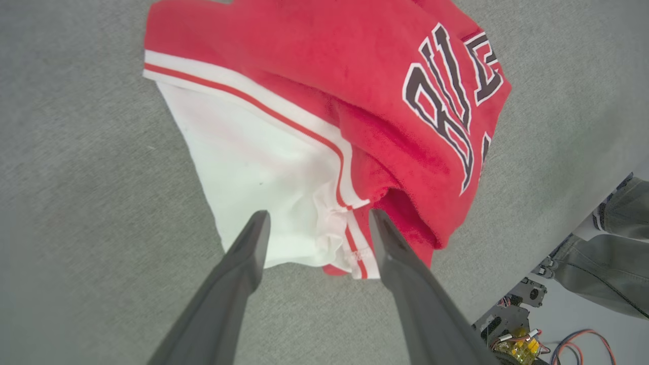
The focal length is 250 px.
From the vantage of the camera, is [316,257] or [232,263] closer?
[232,263]

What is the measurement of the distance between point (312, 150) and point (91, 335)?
196 millimetres

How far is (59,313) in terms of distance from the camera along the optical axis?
0.513ft

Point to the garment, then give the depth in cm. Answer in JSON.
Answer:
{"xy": [355, 76], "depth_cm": 12.7}

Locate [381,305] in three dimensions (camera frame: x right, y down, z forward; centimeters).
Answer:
(4.9, 10.9, 20.7)

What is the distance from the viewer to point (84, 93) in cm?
15.9

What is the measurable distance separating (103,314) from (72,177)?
94 mm

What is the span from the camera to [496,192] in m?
0.229

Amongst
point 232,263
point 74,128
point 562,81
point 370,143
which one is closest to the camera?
point 232,263

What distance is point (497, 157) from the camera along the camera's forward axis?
0.226 metres

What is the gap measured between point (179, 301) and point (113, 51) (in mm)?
177

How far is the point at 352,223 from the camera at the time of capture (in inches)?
6.31

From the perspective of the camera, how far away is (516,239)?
24.0cm

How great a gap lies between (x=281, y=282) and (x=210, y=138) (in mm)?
115

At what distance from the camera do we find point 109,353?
0.536 feet

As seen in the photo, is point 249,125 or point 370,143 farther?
point 249,125

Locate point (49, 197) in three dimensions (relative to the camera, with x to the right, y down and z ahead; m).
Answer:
(-0.178, 0.014, 0.155)

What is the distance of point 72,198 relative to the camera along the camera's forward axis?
0.157 metres
